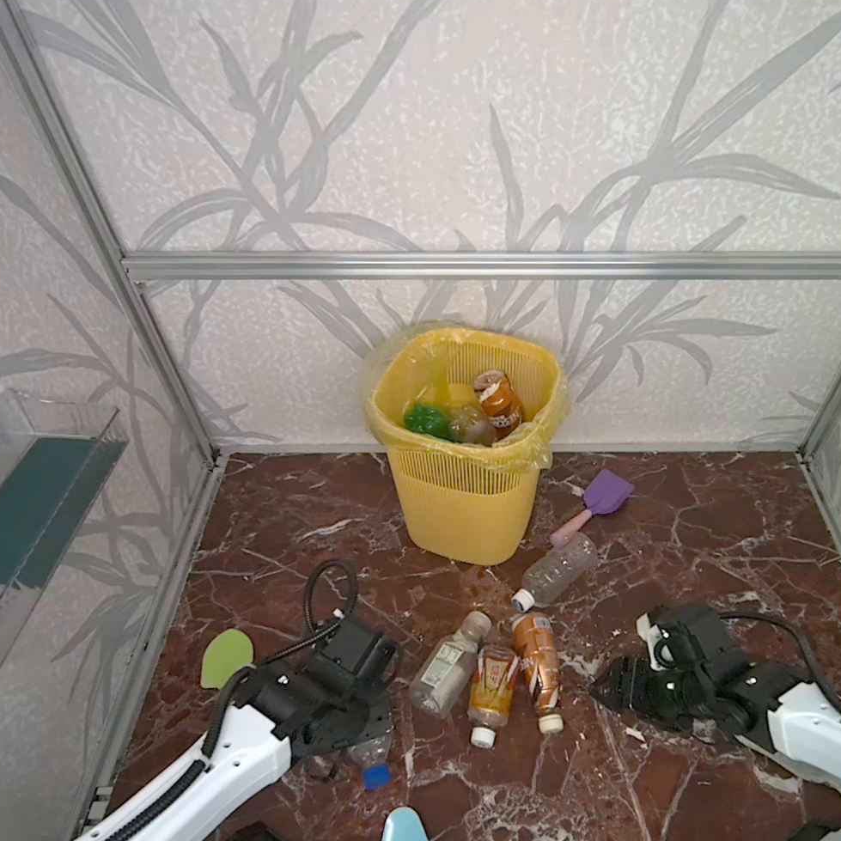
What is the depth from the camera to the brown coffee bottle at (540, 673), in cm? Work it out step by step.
Edges: (530, 612), (549, 734)
Real size ≈ 16.9 cm
Size in pixels = √((549 − 530)² + (734 − 612)²) = 123 px
Focal length ≈ 630 px
Distance from the camera = focal length × real size ÷ size in pixels = 630 × 16.9 ÷ 123 = 86.6 cm
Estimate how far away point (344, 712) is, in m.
0.597
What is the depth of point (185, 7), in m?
0.742
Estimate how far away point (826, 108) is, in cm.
83.3
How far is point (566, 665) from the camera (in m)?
0.953
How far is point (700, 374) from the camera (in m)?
1.174
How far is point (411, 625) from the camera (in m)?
0.996
